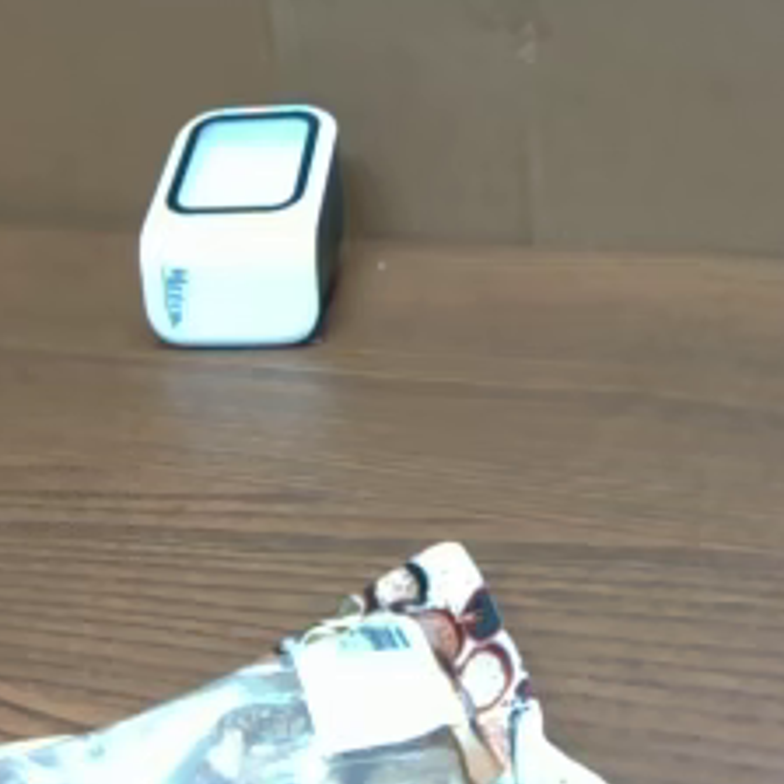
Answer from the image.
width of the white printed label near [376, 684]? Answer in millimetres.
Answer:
37
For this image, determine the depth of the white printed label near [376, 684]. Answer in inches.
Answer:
12.2
